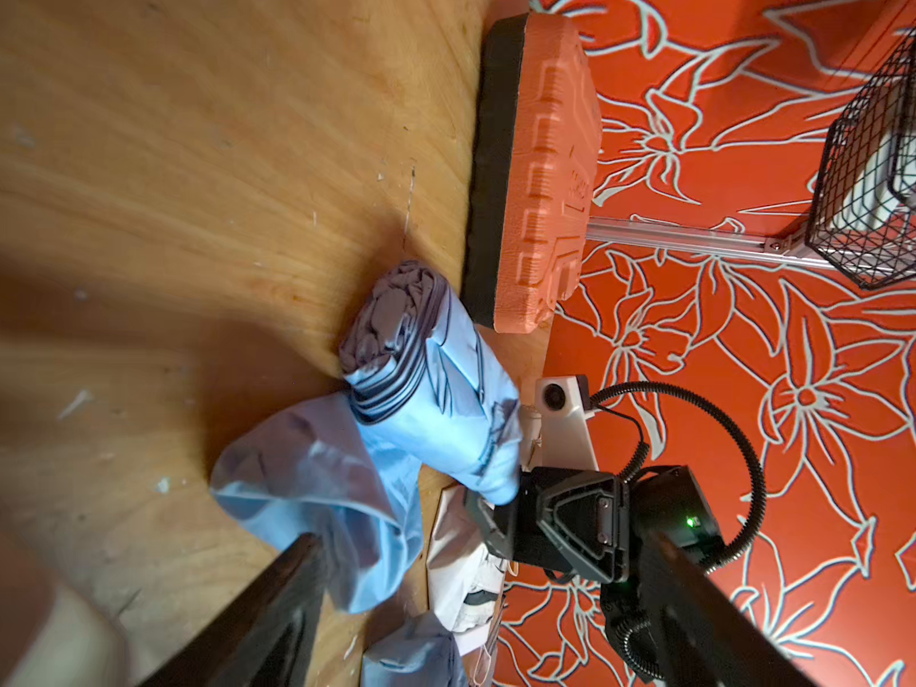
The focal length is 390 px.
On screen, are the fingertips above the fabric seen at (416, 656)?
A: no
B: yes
B: yes
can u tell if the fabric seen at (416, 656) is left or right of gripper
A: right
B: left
B: left
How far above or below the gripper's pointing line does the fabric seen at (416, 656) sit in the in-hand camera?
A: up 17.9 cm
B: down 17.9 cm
B: down 17.9 cm
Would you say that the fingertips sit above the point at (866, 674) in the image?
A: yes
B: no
A: yes
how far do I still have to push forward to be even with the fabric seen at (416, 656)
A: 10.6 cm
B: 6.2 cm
B: 6.2 cm
